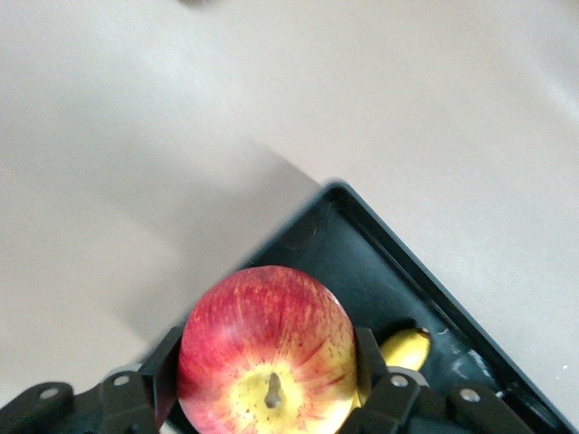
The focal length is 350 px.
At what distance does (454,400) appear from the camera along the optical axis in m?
0.101

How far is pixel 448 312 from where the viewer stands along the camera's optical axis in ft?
1.148

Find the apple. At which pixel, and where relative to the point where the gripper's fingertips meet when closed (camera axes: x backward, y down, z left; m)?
(266, 351), offset (0.043, -0.017, -0.001)

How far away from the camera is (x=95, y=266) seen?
1.236 feet

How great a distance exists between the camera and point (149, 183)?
365mm

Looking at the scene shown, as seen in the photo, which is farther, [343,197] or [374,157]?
[374,157]

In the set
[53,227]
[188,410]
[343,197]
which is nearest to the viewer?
[188,410]

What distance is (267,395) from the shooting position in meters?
0.124

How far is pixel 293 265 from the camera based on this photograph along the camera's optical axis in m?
0.371

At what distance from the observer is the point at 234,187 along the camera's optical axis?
364 mm

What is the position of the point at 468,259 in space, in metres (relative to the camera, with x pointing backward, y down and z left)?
(-0.367, 0.041, -0.185)

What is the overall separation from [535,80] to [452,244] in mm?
181

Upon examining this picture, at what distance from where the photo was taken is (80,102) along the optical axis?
1.173ft

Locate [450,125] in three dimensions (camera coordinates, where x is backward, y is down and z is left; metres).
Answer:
(-0.352, -0.097, -0.160)

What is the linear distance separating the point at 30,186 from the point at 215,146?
203 mm

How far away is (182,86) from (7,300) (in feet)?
0.996

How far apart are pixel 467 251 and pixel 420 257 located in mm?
49
